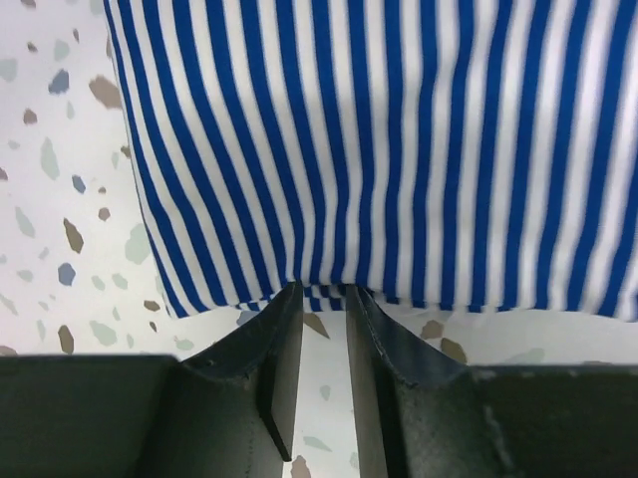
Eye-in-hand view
Query: How far does the point at 360,279 lie from the point of view of this shot? Roughly is fine. Reply in plain English.
Result: 15 centimetres from the camera.
Query: Tell me how far into the scene the point at 565,241 sits, measured from the camera. Roughly is fine. Reply in plain English.
Result: 13 centimetres.
Query: Based on this photo, what's the distance between the point at 238,73 and the point at 565,241? Roughly is fine. Reply in plain English.
Result: Best guess: 12 centimetres.
